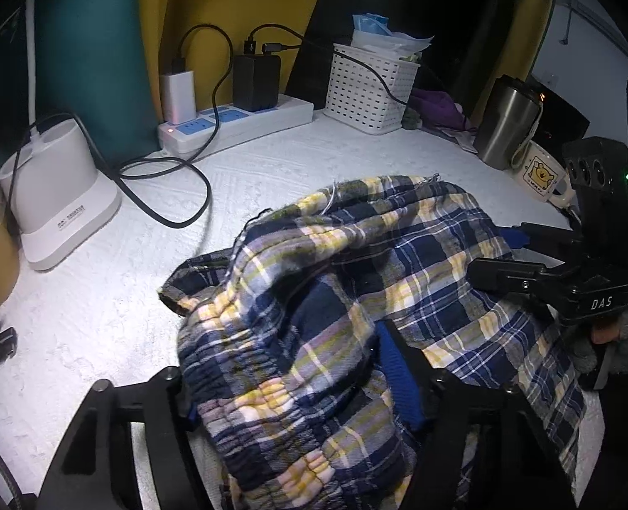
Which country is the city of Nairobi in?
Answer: Nairobi is in Kenya.
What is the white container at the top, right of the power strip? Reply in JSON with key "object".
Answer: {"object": "basket"}
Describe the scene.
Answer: A crumpled plaid garment in navy, yellow and white lies on a white work surface, with black gripper jaws around it. Behind it are various items, including chargers with black cables, a basket and a mug. A person's hand is partly visible at the right edge.
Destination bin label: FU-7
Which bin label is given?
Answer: The given bin label is FU-7.
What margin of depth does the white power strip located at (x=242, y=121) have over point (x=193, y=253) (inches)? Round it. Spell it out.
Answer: three inches
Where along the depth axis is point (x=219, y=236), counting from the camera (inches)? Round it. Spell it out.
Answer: six inches
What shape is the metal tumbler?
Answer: The metal tumbler is roughly cylindrical.
